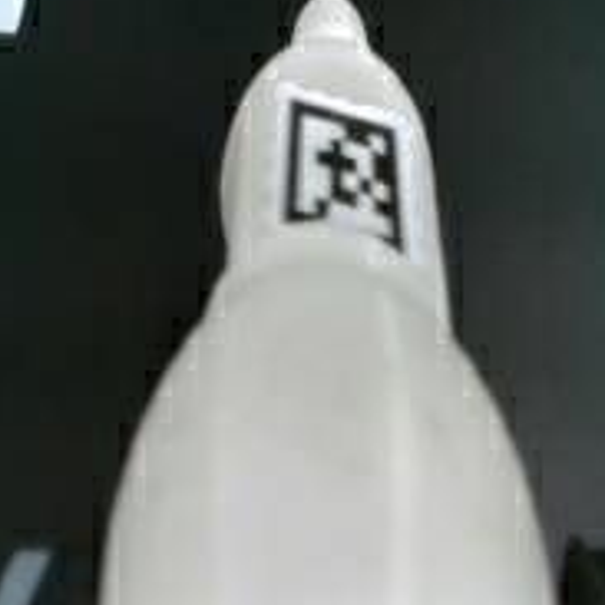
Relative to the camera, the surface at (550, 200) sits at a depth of 0.150 metres.
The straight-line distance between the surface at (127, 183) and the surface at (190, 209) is 0.017 metres.
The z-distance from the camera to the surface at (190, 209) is 0.138 metres.
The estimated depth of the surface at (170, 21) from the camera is 0.163 metres.
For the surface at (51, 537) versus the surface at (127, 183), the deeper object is the surface at (127, 183).
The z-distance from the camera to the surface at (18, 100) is 0.147 metres.
